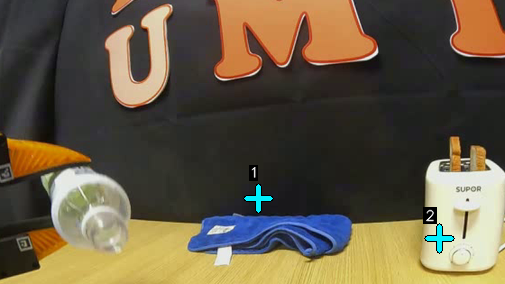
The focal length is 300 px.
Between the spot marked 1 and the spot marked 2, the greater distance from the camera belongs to the spot marked 1.
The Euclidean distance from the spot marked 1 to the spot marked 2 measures 15.6 in.
